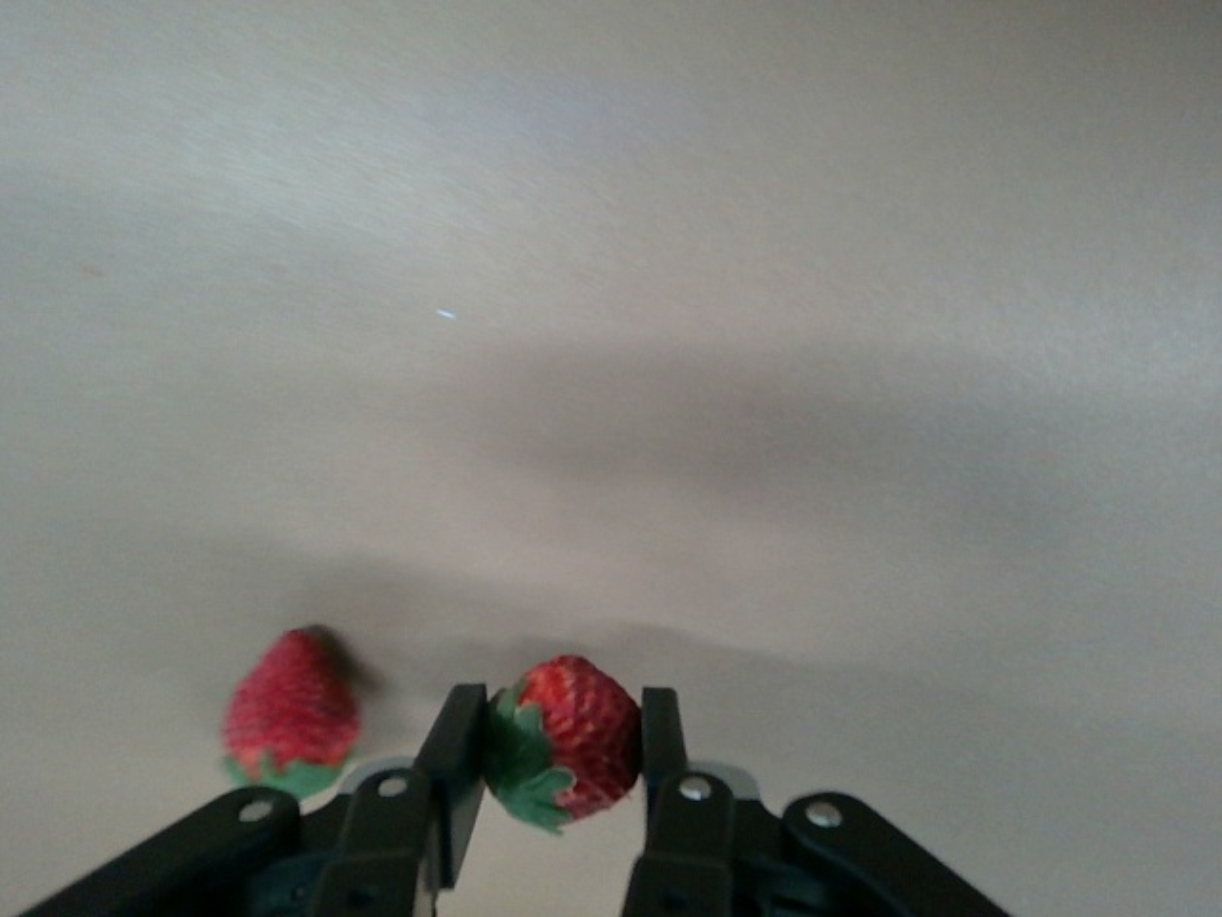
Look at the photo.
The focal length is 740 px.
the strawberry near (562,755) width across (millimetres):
31
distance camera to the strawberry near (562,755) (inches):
5.4
